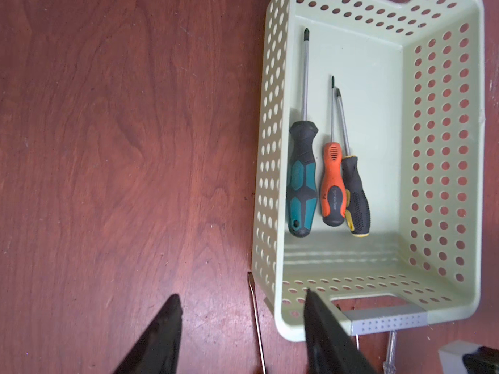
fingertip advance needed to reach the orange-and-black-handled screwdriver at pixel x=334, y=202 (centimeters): 14.6
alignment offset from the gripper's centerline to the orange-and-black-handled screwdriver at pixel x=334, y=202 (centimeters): right 9.1; down 6.5
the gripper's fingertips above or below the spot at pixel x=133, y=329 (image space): above
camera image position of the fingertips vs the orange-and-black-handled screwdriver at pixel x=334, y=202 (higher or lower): lower
